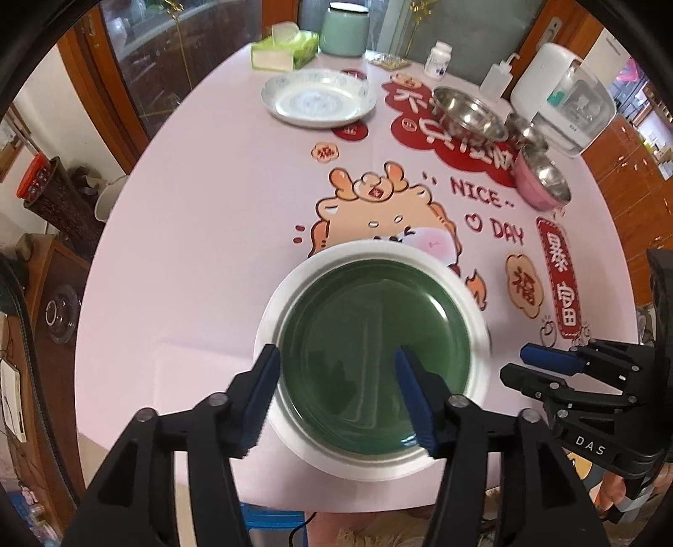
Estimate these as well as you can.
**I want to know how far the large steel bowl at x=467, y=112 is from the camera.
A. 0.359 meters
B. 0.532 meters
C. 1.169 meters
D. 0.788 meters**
A

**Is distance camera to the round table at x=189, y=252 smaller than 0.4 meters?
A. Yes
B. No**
A

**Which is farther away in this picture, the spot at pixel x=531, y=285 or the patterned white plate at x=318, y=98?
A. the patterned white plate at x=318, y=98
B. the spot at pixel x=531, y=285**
A

